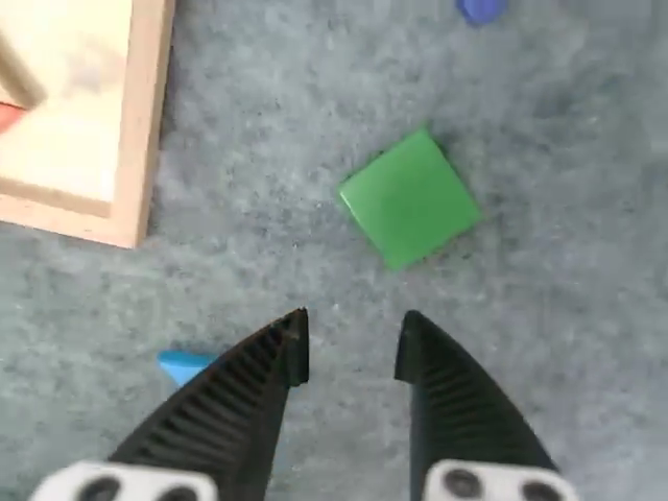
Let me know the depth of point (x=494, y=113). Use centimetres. Point (x=494, y=113) sits about 15.5 centimetres away.
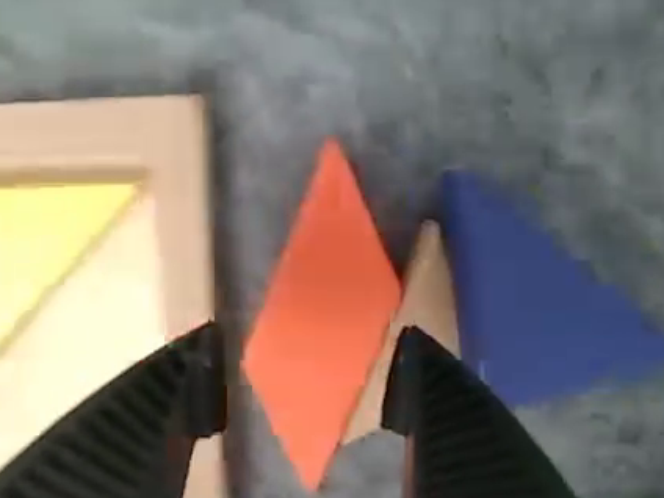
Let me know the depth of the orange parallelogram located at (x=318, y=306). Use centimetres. The orange parallelogram located at (x=318, y=306) sits about 14.7 centimetres away.
